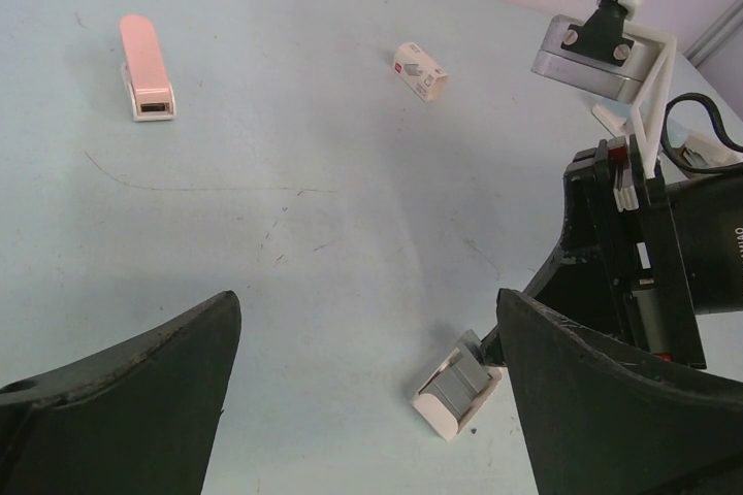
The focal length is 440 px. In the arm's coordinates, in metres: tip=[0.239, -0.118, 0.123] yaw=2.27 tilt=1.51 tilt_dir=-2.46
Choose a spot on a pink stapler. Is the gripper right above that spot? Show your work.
Pink stapler: at (143, 72)
Going straight down, the gripper lands at: (299, 404)
Offset right in the picture: about -0.131 m
Offset up in the picture: about 0.192 m
Picture right, in the arm's axes = (cos(yaw), sin(yaw)) = (cos(2.27), sin(2.27)) = (-0.644, 0.765)
Picture up, in the arm's axes = (-sin(yaw), cos(yaw)) = (-0.765, -0.644)
Move = offset right * picture right + offset up * picture up = -0.131 * (-0.644, 0.765) + 0.192 * (-0.765, -0.644) = (-0.063, -0.224) m
Goal = tip + move = (0.239, -0.118) + (-0.063, -0.224) = (0.176, -0.342) m
Length of the move = sqrt((-0.063)^2 + (-0.224)^2) = 0.233 m
Lined up (within 0.02 m)? 0.233 >= 0.02, so no
